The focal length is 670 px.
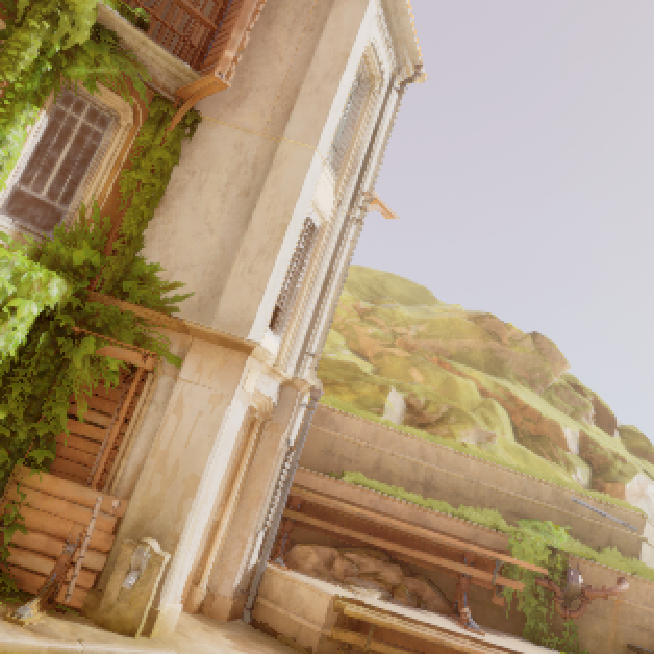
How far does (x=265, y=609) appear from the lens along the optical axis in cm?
1319

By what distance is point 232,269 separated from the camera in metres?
11.7

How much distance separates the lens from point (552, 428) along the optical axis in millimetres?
25692

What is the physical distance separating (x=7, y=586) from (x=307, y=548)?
6105mm

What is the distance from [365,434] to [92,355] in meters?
7.69

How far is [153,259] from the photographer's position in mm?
11808

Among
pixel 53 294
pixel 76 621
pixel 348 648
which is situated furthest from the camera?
pixel 348 648

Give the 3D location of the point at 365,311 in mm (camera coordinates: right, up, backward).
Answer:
(1807, 898, -30359)

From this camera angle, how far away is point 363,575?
47.9 ft

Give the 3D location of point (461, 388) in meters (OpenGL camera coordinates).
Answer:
(5.19, -2.18, -25.84)

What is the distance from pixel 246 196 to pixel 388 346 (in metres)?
16.9

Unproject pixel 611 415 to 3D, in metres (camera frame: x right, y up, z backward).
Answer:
(12.96, -3.81, -30.59)

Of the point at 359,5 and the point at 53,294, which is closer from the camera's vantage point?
the point at 53,294

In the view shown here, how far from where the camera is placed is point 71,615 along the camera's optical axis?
402 inches

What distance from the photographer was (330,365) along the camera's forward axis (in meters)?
22.7

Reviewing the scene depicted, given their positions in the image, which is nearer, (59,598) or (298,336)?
(59,598)

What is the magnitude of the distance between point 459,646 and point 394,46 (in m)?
12.4

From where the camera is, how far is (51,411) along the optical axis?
36.1ft

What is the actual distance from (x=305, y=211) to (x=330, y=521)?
7.08 m

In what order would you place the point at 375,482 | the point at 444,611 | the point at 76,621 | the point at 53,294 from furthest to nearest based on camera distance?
the point at 375,482, the point at 444,611, the point at 53,294, the point at 76,621

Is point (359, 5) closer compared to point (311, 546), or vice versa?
point (359, 5)

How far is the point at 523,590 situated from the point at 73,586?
9.59m

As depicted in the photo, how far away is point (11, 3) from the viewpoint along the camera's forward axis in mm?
10402
